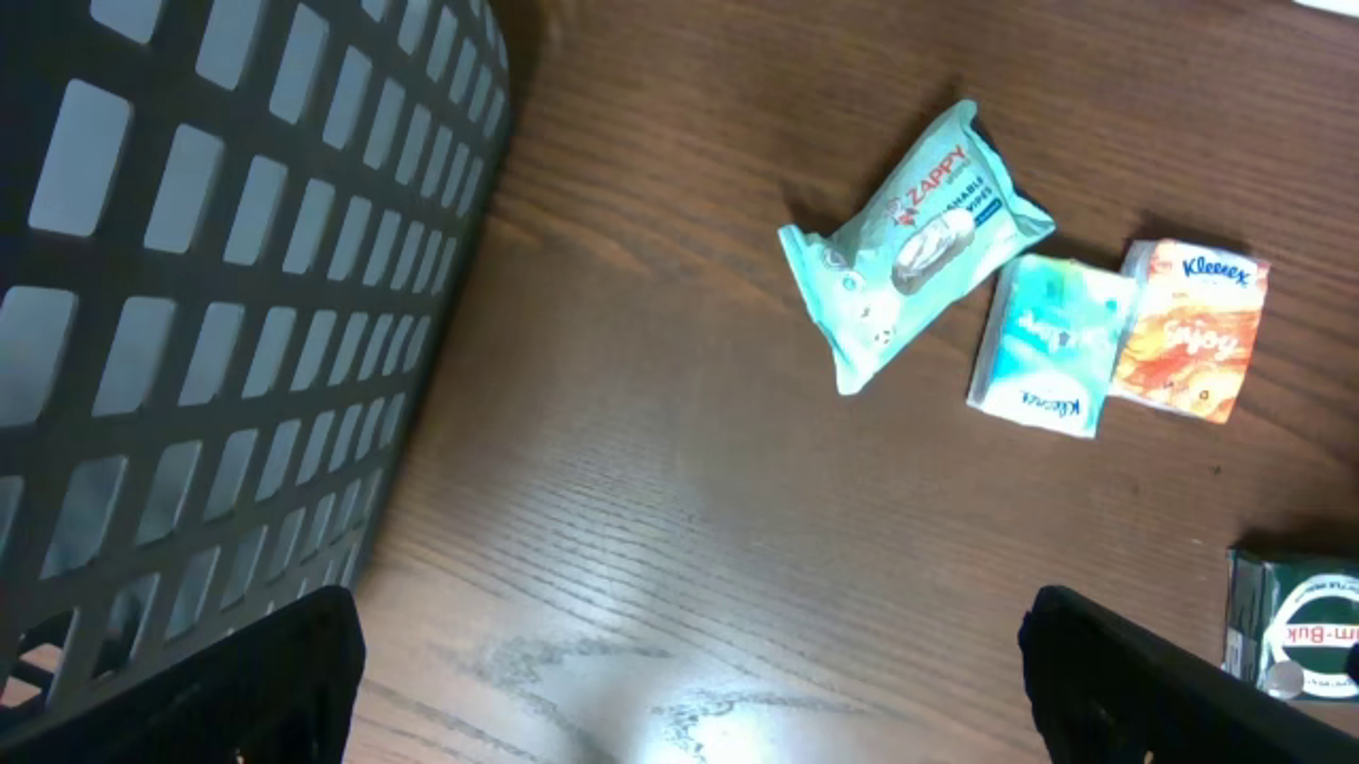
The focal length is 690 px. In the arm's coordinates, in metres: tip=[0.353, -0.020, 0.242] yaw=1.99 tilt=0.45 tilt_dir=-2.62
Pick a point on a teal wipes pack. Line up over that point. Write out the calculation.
Teal wipes pack: at (945, 223)
Going straight down, the gripper lands at: (708, 447)
Offset right in the image: about 0.102 m
Offset up in the image: about 0.103 m
Image right, in the arm's axes = (cos(yaw), sin(yaw)) = (cos(1.99), sin(1.99)) = (-0.407, 0.913)
Image up, in the arm's axes = (-sin(yaw), cos(yaw)) = (-0.913, -0.407)
Move = offset right * image right + offset up * image up = 0.102 * (-0.407, 0.913) + 0.103 * (-0.913, -0.407) = (-0.136, 0.051) m
Goal = tip + move = (0.353, -0.020) + (-0.136, 0.051) = (0.217, 0.031) m
Length of the move = sqrt((-0.136)^2 + 0.051^2) = 0.145 m
Lined up before moving (within 0.02 m)? 0.145 >= 0.02, so no
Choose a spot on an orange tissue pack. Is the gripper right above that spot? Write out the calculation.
Orange tissue pack: at (1200, 306)
Going straight down, the gripper lands at: (708, 447)
Offset right in the image: about 0.214 m
Offset up in the image: about 0.069 m
Image right, in the arm's axes = (cos(yaw), sin(yaw)) = (cos(1.99), sin(1.99)) = (-0.407, 0.913)
Image up, in the arm's axes = (-sin(yaw), cos(yaw)) = (-0.913, -0.407)
Move = offset right * image right + offset up * image up = 0.214 * (-0.407, 0.913) + 0.069 * (-0.913, -0.407) = (-0.150, 0.167) m
Goal = tip + move = (0.353, -0.020) + (-0.150, 0.167) = (0.203, 0.147) m
Length of the move = sqrt((-0.150)^2 + 0.167^2) = 0.224 m
Lined up (within 0.02 m)? 0.224 >= 0.02, so no
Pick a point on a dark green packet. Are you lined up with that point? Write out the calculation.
Dark green packet: at (1296, 591)
Going straight down, the gripper lands at: (708, 447)
Offset right in the image: about 0.263 m
Offset up in the image: about -0.057 m
Image right, in the arm's axes = (cos(yaw), sin(yaw)) = (cos(1.99), sin(1.99)) = (-0.407, 0.913)
Image up, in the arm's axes = (-sin(yaw), cos(yaw)) = (-0.913, -0.407)
Move = offset right * image right + offset up * image up = 0.263 * (-0.407, 0.913) + (-0.057) * (-0.913, -0.407) = (-0.055, 0.263) m
Goal = tip + move = (0.353, -0.020) + (-0.055, 0.263) = (0.298, 0.243) m
Length of the move = sqrt((-0.055)^2 + 0.263^2) = 0.269 m
Lined up (within 0.02 m)? 0.269 >= 0.02, so no
